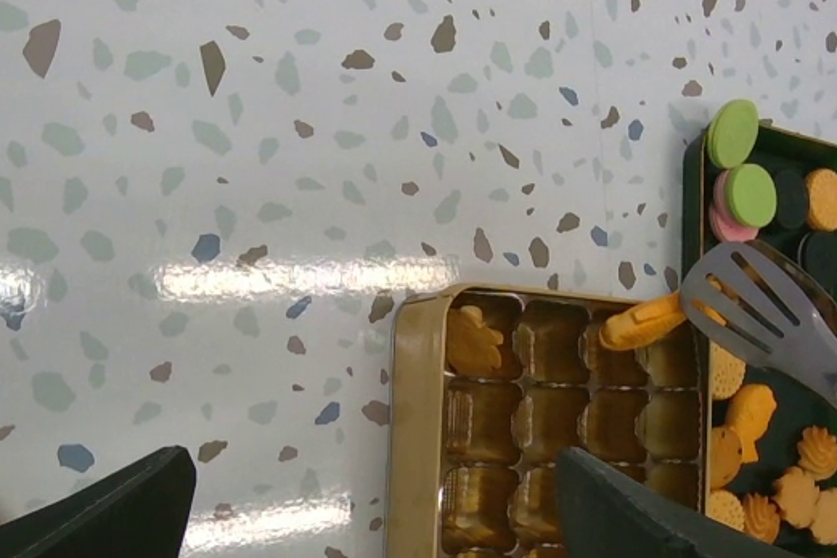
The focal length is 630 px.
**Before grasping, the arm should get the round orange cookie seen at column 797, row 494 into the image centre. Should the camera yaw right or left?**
right

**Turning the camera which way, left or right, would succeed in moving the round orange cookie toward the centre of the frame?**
right

